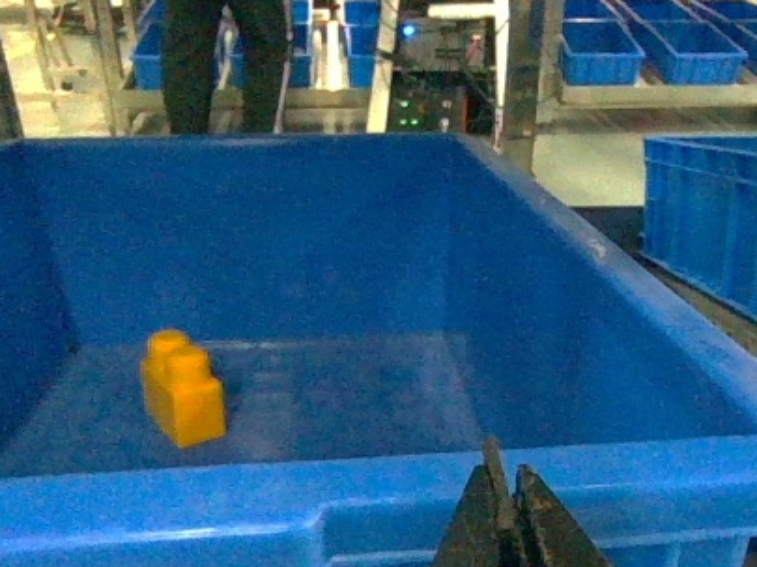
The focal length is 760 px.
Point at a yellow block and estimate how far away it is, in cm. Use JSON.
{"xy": [184, 393], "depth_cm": 47.0}
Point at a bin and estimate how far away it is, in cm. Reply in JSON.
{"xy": [741, 208], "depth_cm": 76.2}
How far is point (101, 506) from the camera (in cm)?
14.1
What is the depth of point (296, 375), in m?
0.578
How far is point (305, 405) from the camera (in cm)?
53.6
